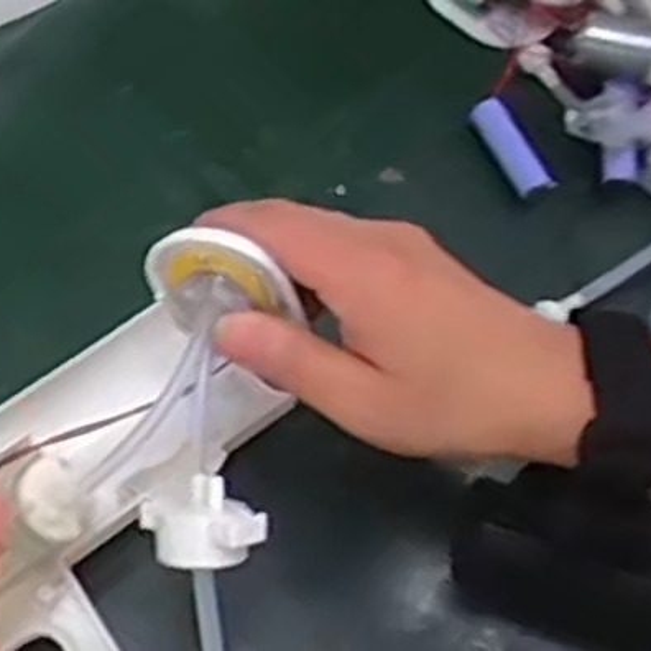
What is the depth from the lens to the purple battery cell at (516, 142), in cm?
52.5
